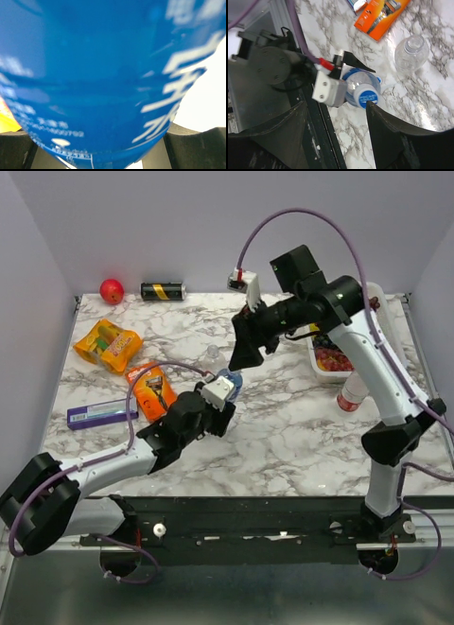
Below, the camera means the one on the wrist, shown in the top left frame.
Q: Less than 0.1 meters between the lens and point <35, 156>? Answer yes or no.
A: yes
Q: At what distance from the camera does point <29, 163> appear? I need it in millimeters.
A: 74
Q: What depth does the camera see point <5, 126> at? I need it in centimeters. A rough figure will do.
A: 24
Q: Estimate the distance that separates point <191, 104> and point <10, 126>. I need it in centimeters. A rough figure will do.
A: 32
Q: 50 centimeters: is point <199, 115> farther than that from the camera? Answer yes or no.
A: no
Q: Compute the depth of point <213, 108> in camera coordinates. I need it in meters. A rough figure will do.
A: 0.24
